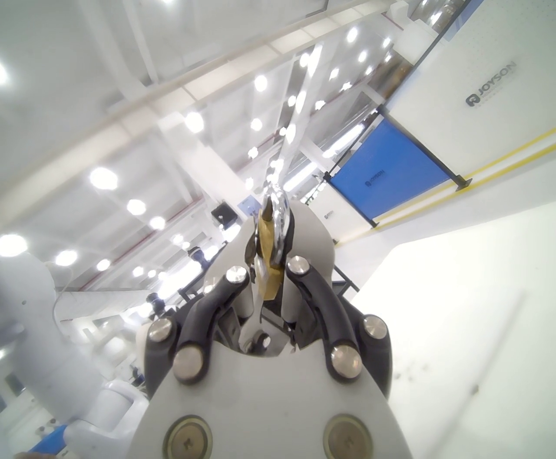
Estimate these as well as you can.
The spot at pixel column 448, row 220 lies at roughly 1774 mm from the camera.
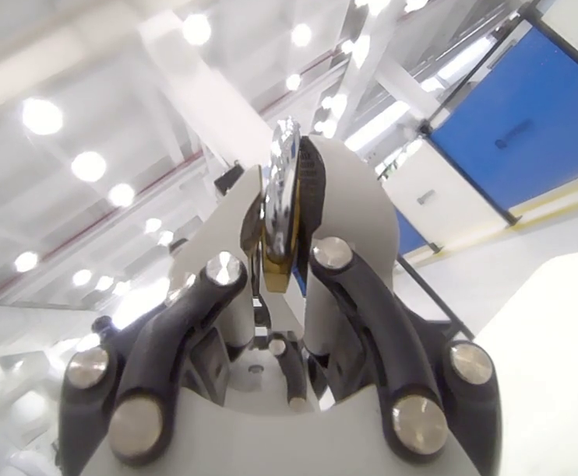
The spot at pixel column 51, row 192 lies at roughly 4403 mm from the camera.
